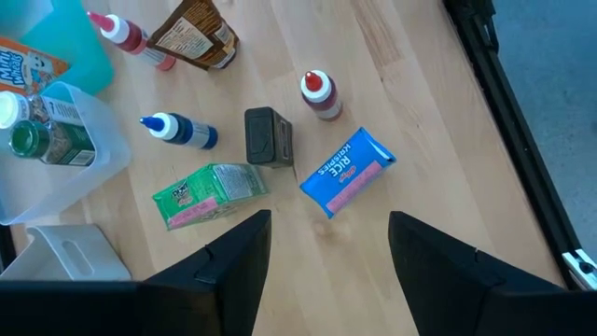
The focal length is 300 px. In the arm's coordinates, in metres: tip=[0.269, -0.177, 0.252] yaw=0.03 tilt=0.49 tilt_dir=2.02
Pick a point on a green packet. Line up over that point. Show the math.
Green packet: pixel (206, 195)
Spot straight below the gripper: (356, 207)
Gap right in the image ≈ -0.130 m
Gap up in the image ≈ 0.013 m
Image right, in the arm's axes = (cos(yaw), sin(yaw)) = (cos(0.03), sin(0.03)) = (1.000, 0.030)
Image up, in the arm's axes = (-sin(yaw), cos(yaw)) = (-0.030, 1.000)
Move = gap right × image right + gap up × image up = -0.130 × (1.000, 0.030) + 0.013 × (-0.030, 1.000) = (-0.130, 0.009) m
Goal = tip + move = (0.269, -0.177) + (-0.130, 0.009) = (0.139, -0.168) m
Length of the move = √((-0.130)² + 0.009²) = 0.130 m
Lined up to begin with (within 0.02 m)? 0.130 ≥ 0.02, so no
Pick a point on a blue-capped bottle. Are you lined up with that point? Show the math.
Blue-capped bottle: pixel (173, 127)
Spot straight below the gripper: (356, 207)
Gap right in the image ≈ -0.188 m
Gap up in the image ≈ 0.087 m
Image right, in the arm's axes = (cos(yaw), sin(yaw)) = (cos(0.03), sin(0.03)) = (1.000, 0.030)
Image up, in the arm's axes = (-sin(yaw), cos(yaw)) = (-0.030, 1.000)
Move = gap right × image right + gap up × image up = -0.188 × (1.000, 0.030) + 0.087 × (-0.030, 1.000) = (-0.191, 0.081) m
Goal = tip + move = (0.269, -0.177) + (-0.191, 0.081) = (0.078, -0.096) m
Length of the move = √((-0.191)² + 0.081²) = 0.207 m
Lined up (within 0.02 m)? 0.207 ≥ 0.02, so no
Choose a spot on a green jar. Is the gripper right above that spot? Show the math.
Green jar: pixel (52, 141)
Spot straight below the gripper: (356, 207)
Gap right in the image ≈ -0.349 m
Gap up in the image ≈ 0.078 m
Image right, in the arm's axes = (cos(yaw), sin(yaw)) = (cos(0.03), sin(0.03)) = (1.000, 0.030)
Image up, in the arm's axes = (-sin(yaw), cos(yaw)) = (-0.030, 1.000)
Move = gap right × image right + gap up × image up = -0.349 × (1.000, 0.030) + 0.078 × (-0.030, 1.000) = (-0.351, 0.068) m
Goal = tip + move = (0.269, -0.177) + (-0.351, 0.068) = (-0.082, -0.109) m
Length of the move = √((-0.351)² + 0.068²) = 0.358 m
Lined up (within 0.02 m)? 0.358 ≥ 0.02, so no
